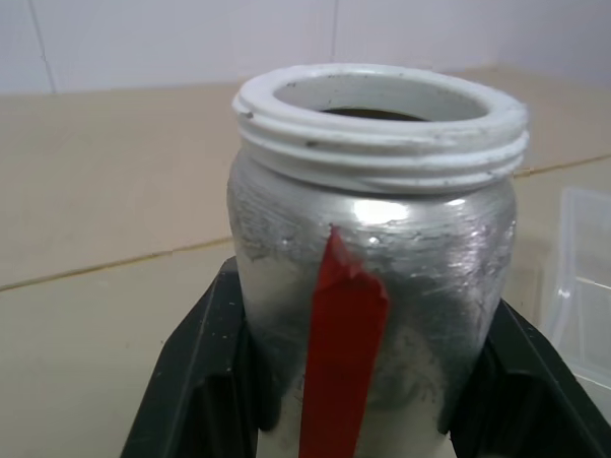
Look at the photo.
Distance of the spot at (34, 275) from camera < 10 cm? Reply YES or NO.
NO
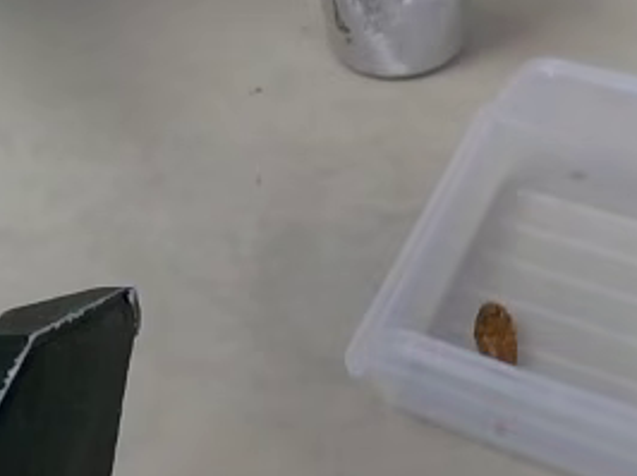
Distance of the spot at (94, 316) from camera < 6 cm? Reply YES or NO.
NO
